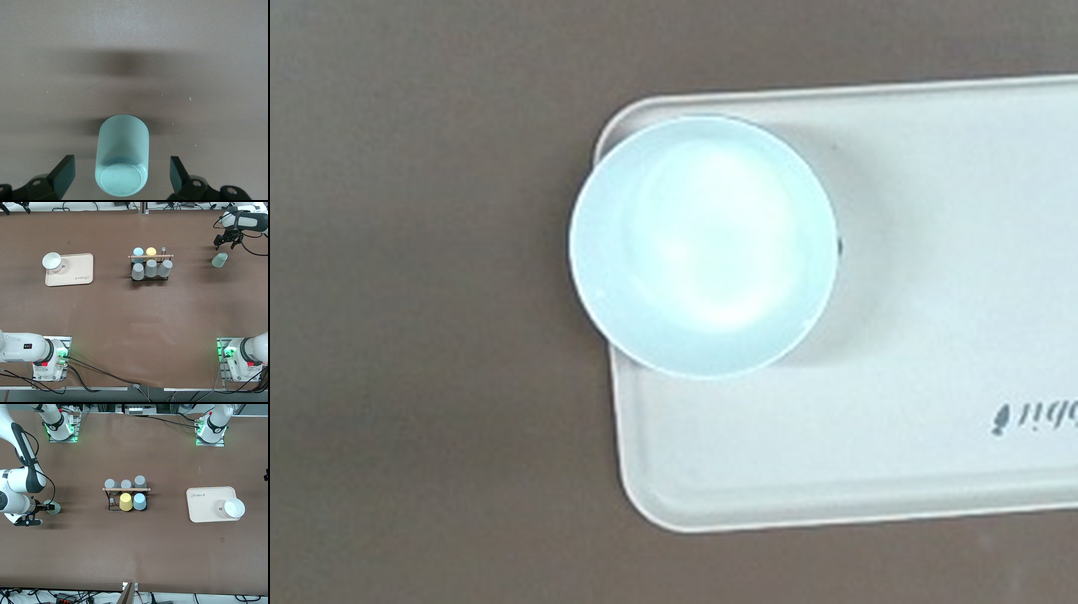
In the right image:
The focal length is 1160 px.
What's the z-distance of the cream tray at column 1046, row 252 from the camera? Report lengths in centimetres. Roughly is fine. Answer in JSON.
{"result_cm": 58}
Is the white bowl at column 707, row 240 more than 5 centimetres wide, edge to edge? Answer in JSON.
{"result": true}
